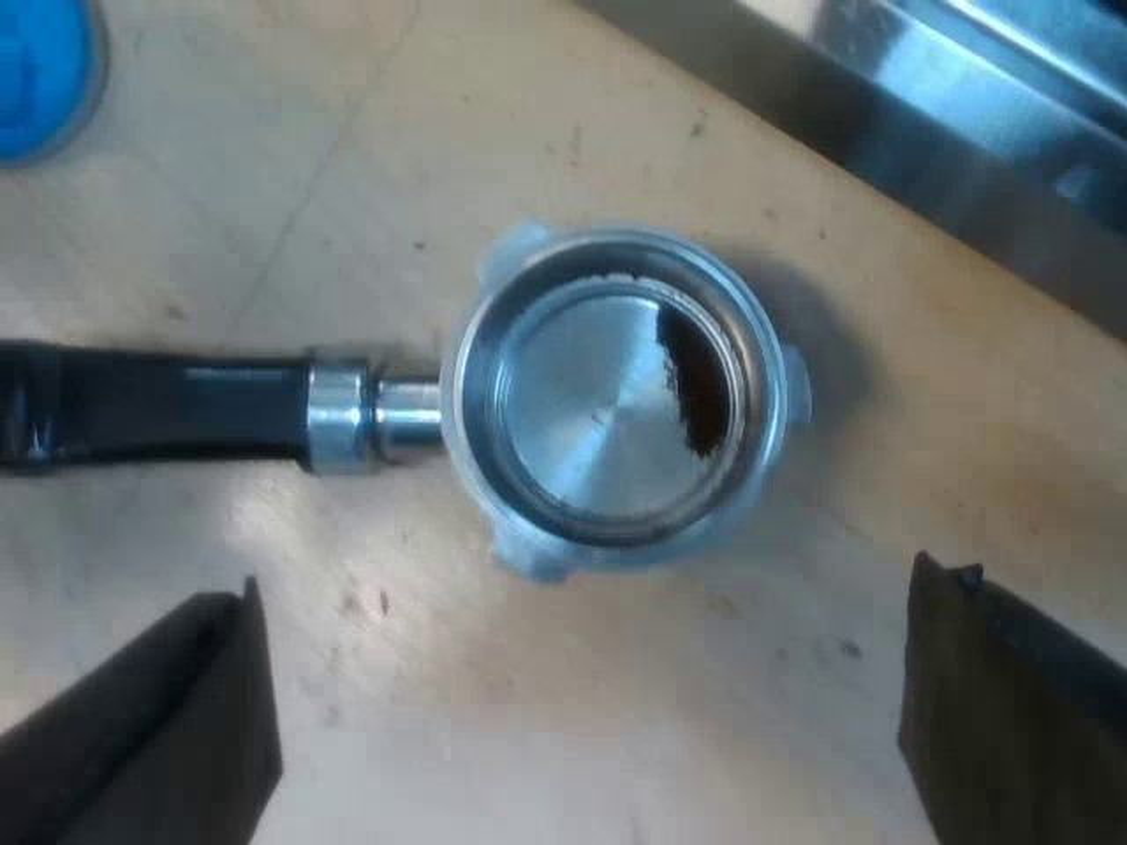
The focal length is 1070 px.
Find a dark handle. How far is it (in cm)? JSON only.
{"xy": [76, 405], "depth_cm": 20.8}
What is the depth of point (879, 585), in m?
0.215
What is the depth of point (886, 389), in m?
0.216
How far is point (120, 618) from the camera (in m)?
0.236
